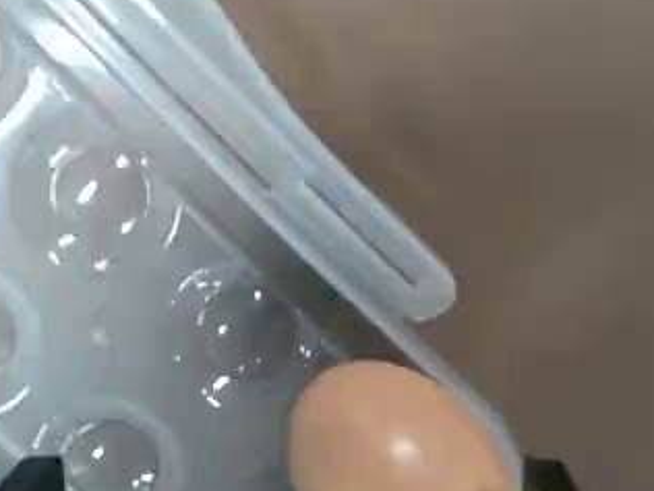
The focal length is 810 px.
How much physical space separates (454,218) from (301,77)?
0.049 meters

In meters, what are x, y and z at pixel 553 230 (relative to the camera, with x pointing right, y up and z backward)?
(0.055, 0.004, -0.193)

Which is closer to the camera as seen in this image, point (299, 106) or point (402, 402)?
point (402, 402)

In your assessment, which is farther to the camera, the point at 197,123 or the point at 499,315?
the point at 499,315

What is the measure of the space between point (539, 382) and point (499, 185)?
0.050 metres

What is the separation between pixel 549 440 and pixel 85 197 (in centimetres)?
12.8

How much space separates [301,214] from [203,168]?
26mm

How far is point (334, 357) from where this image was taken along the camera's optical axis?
7.71 inches

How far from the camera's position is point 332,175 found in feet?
0.540

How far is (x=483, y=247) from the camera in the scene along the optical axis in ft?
0.636

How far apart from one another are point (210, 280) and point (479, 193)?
0.067 meters

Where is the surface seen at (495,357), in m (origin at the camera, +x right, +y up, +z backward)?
(0.042, -0.027, -0.199)

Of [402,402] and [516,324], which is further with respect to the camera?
[516,324]

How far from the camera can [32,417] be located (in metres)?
0.197

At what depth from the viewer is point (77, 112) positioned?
0.185m

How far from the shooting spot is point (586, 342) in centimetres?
19.8

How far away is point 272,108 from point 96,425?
0.092m

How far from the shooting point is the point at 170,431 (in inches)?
7.81

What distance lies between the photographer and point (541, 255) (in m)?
0.194

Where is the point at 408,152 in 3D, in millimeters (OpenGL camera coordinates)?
(19, 22, -190)

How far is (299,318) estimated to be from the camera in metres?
0.194
